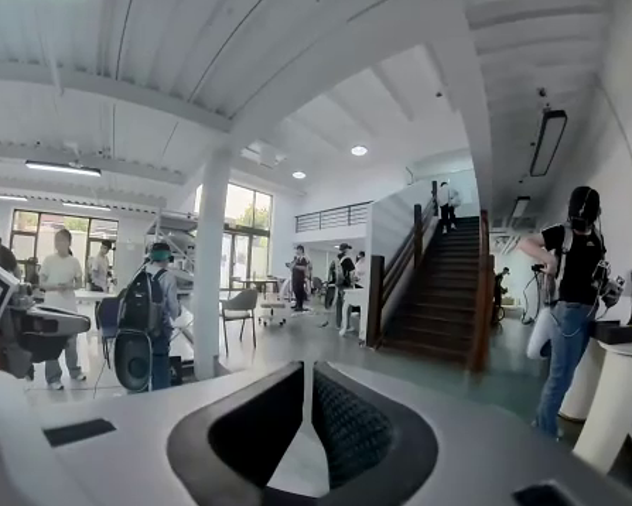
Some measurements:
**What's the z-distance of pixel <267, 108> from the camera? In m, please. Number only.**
1.621

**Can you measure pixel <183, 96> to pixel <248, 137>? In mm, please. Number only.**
763

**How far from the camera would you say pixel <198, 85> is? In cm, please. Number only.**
148.1

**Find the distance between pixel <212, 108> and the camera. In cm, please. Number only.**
180.4

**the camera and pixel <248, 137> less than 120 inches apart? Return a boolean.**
true

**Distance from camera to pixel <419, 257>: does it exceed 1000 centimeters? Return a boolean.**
false

